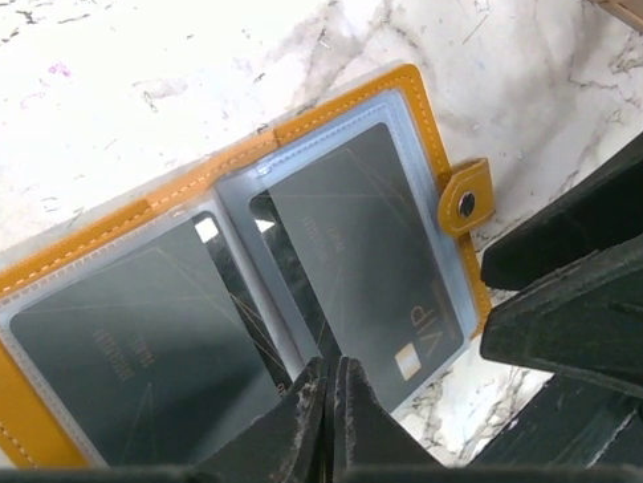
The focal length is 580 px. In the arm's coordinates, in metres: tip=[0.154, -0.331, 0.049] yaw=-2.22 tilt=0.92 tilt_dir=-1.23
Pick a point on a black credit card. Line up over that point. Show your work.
Black credit card: pixel (145, 343)
Going straight down, the gripper lands at: (286, 351)
Error right in the picture ≈ -0.041 m
Error up in the picture ≈ 0.008 m
Picture right, in the arm's axes = (cos(yaw), sin(yaw)) = (cos(-2.22), sin(-2.22)) = (-0.605, -0.797)
Picture up, in the arm's axes = (-sin(yaw), cos(yaw)) = (0.797, -0.605)
Move = error right * picture right + error up * picture up = -0.041 * (-0.605, -0.797) + 0.008 * (0.797, -0.605) = (0.031, 0.028) m
New position = tip + move = (0.154, -0.331) + (0.031, 0.028) = (0.185, -0.303) m
Length of the move = sqrt(0.031^2 + 0.028^2) = 0.042 m
Lined up before moving (within 0.02 m)? 0.042 >= 0.02, so no
